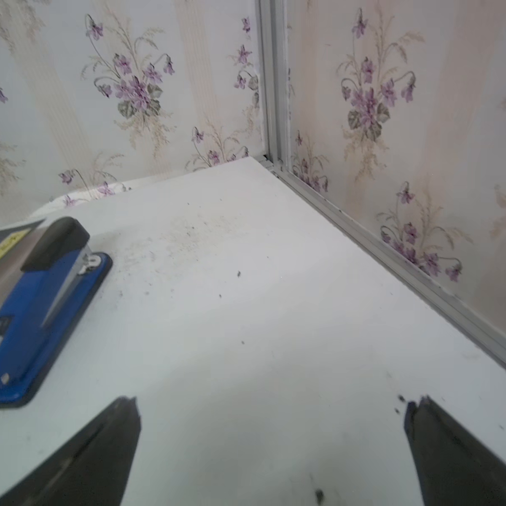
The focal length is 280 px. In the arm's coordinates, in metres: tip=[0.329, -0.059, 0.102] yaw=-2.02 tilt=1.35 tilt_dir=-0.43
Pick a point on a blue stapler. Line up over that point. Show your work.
Blue stapler: pixel (35, 316)
Spot straight below the gripper: (280, 498)
Error right in the image ~ -0.197 m
Error up in the image ~ 0.106 m
Image right, in the arm's axes = (cos(yaw), sin(yaw)) = (cos(-2.02), sin(-2.02)) = (-0.434, -0.901)
Image up, in the arm's axes = (-sin(yaw), cos(yaw)) = (0.901, -0.434)
Move = error right * image right + error up * image up = -0.197 * (-0.434, -0.901) + 0.106 * (0.901, -0.434) = (0.181, 0.131) m
Goal = tip + move = (0.329, -0.059) + (0.181, 0.131) = (0.510, 0.072) m
Distance to move = sqrt(0.181**2 + 0.131**2) = 0.223 m
Already lined up (within 0.02 m)? 0.223 >= 0.02, so no
